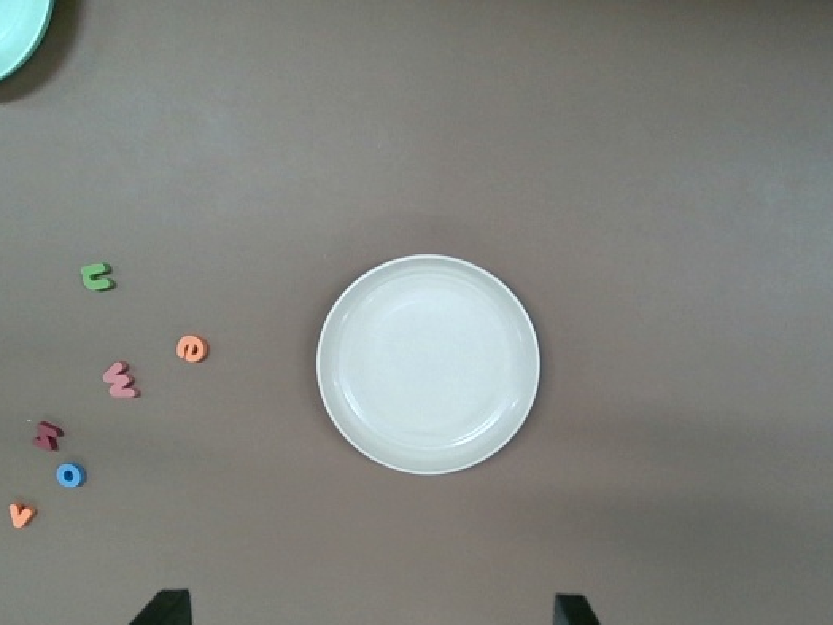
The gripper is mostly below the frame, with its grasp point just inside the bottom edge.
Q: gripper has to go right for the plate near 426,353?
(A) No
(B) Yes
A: B
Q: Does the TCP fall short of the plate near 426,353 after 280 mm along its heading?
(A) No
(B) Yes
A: B
